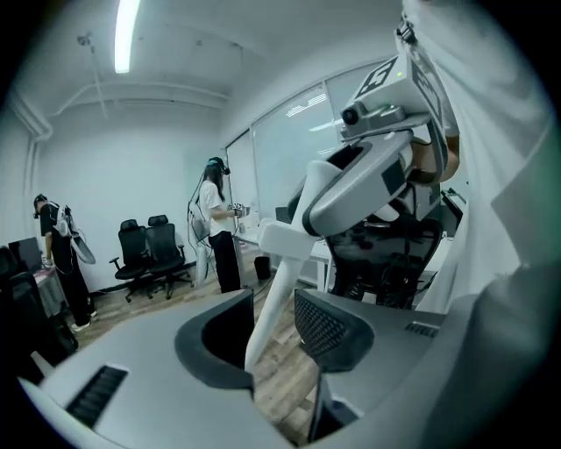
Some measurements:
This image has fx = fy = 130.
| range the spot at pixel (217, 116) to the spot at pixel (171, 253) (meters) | 3.11 |
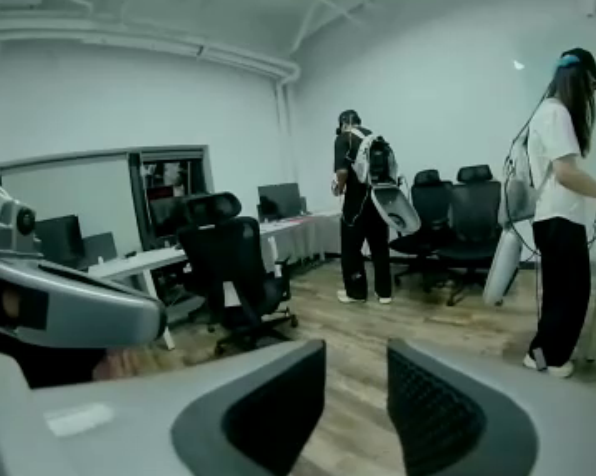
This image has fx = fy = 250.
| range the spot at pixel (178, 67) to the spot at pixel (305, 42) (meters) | 1.92 |
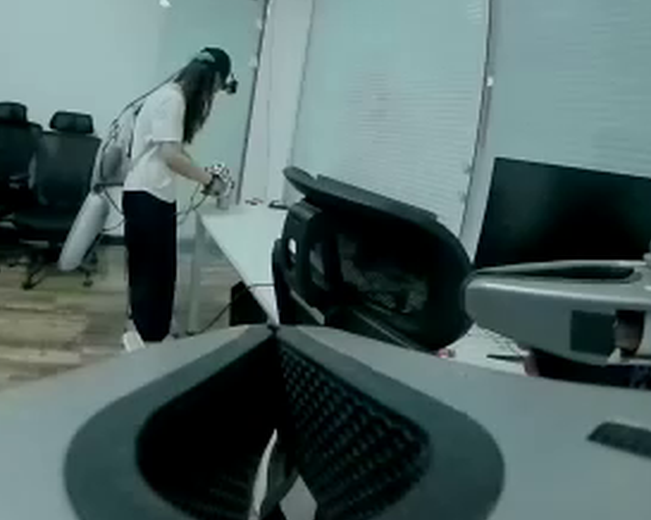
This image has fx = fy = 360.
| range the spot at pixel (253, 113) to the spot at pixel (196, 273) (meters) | 1.54 |
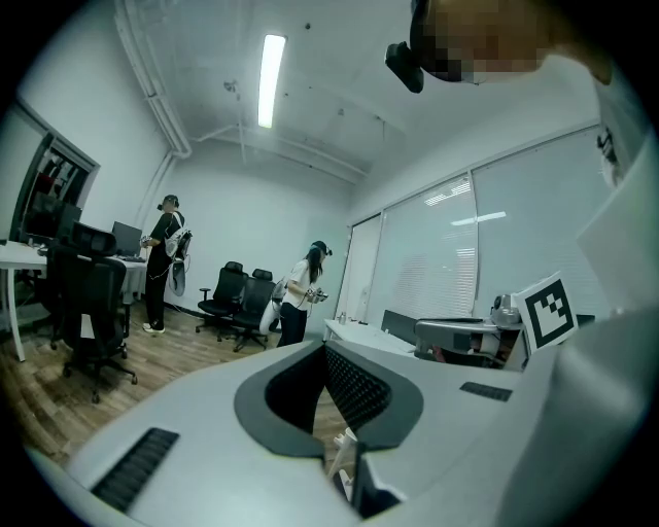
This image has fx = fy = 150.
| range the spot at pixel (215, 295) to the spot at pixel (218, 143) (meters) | 3.04 |
